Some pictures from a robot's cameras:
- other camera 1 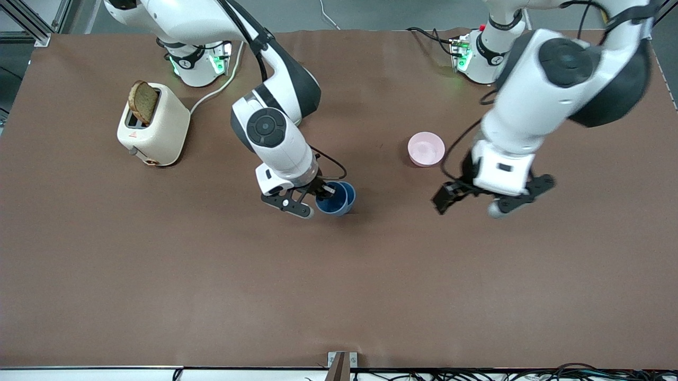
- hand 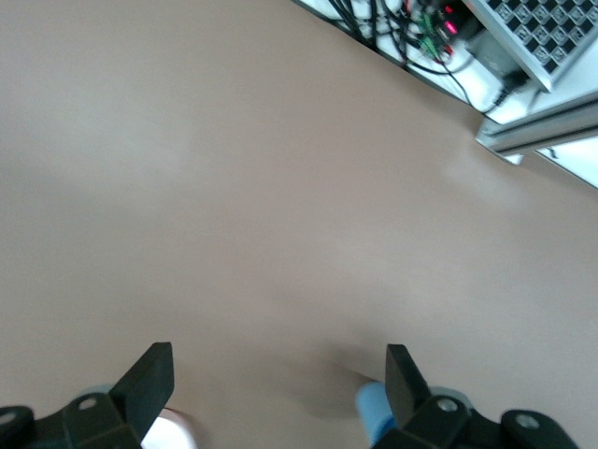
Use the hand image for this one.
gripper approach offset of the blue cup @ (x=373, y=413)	11 inches
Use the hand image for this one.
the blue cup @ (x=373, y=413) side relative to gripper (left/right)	right
